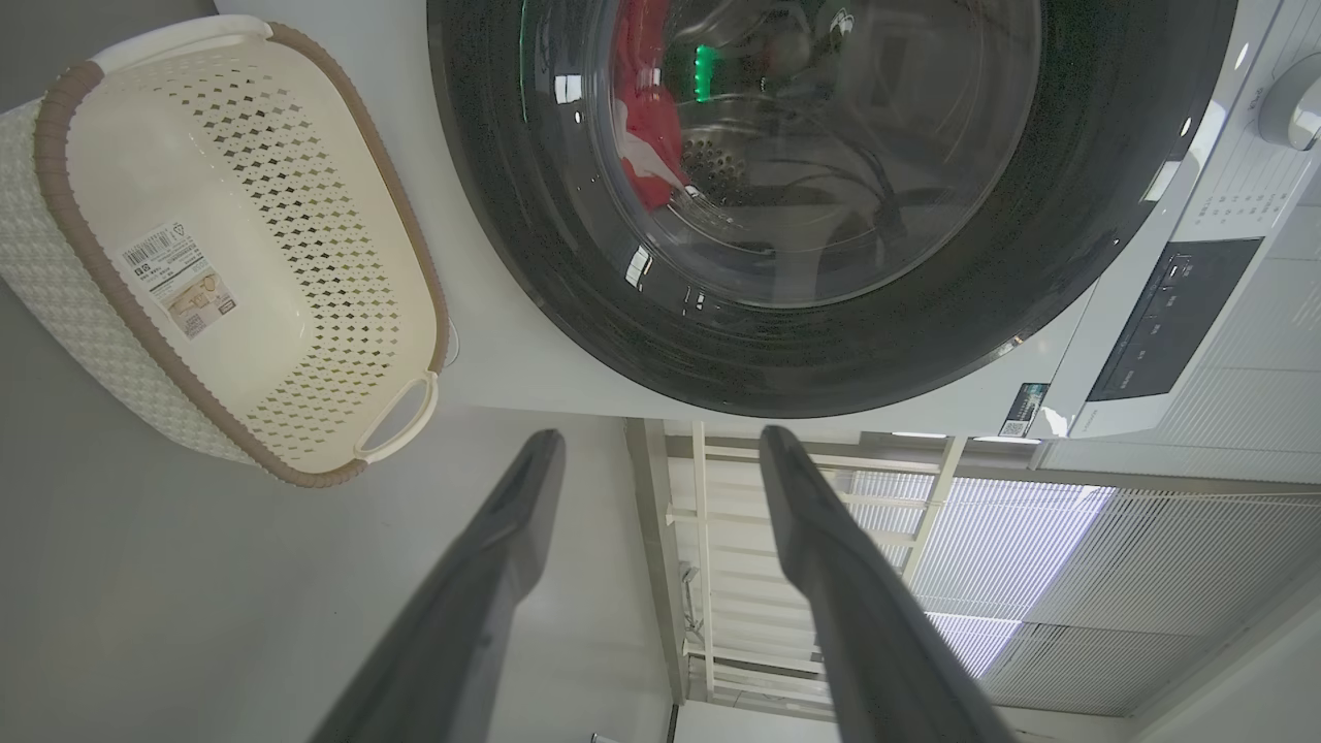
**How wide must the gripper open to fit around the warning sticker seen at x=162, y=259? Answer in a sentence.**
The breadth of the warning sticker seen at x=162, y=259 is about 5.1 cm.

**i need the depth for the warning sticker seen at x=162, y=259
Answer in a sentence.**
The estimated depth of the warning sticker seen at x=162, y=259 from the camera is 37.9 cm.

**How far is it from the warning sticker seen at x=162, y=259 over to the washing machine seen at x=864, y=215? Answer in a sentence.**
A straight line from the warning sticker seen at x=162, y=259 to the washing machine seen at x=864, y=215 would be 57.2 cm long.

